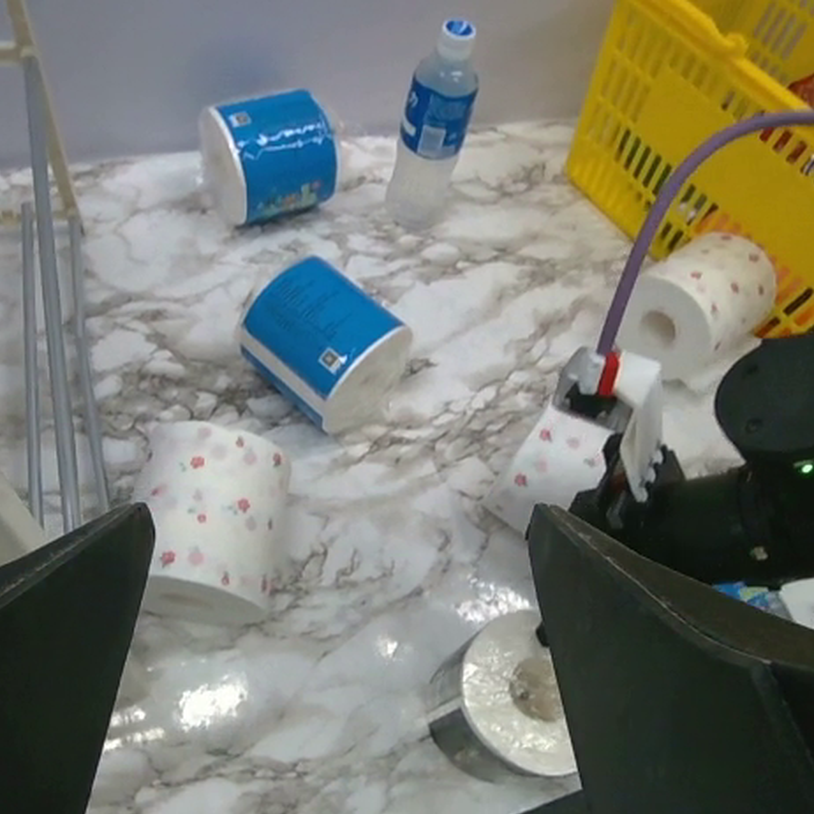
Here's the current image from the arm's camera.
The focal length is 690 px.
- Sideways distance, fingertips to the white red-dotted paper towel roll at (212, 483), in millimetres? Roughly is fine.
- 95 millimeters left
